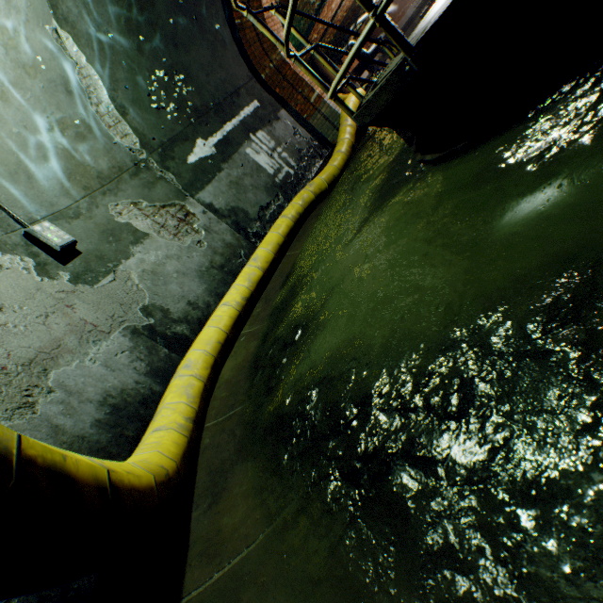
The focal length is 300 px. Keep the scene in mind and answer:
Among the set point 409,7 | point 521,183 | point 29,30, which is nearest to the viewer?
point 521,183

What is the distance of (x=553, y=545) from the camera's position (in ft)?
2.33

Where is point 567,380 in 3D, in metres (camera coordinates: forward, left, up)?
(1.02, -0.90, -0.27)

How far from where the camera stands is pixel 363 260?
325 cm

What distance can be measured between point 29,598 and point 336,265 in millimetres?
3574

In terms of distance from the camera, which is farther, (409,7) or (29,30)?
(409,7)

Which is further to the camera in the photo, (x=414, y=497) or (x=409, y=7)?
(x=409, y=7)

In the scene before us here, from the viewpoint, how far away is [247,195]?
6168mm

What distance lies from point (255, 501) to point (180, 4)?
25.9ft

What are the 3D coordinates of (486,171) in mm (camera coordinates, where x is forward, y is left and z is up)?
(2010, -1234, 870)

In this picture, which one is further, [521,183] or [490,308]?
[521,183]

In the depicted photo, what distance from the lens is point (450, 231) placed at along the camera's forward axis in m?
2.17

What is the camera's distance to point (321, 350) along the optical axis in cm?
276

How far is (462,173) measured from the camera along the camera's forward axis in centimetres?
226

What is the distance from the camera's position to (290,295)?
4367 millimetres

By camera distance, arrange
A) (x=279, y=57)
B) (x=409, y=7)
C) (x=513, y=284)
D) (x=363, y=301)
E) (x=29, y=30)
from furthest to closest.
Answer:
1. (x=409, y=7)
2. (x=279, y=57)
3. (x=29, y=30)
4. (x=363, y=301)
5. (x=513, y=284)

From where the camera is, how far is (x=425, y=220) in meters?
2.60

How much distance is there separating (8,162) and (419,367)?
4995 mm

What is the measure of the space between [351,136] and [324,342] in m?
6.08

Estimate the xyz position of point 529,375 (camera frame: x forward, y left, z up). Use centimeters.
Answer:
(112, -85, -28)

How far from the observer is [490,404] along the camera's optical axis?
3.88 feet

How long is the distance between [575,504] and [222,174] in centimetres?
647

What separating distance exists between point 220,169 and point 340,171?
259 centimetres
